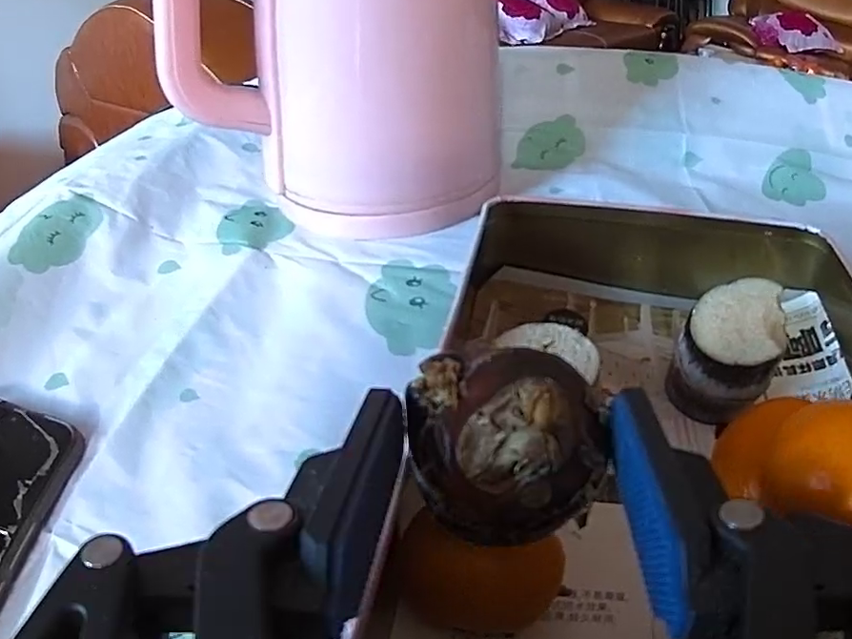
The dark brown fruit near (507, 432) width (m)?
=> approximately 0.039 m
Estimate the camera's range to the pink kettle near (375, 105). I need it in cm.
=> approximately 27.4 cm
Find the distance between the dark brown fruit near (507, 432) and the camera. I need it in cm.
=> approximately 10.5 cm
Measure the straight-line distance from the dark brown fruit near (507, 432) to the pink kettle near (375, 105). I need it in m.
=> approximately 0.209 m
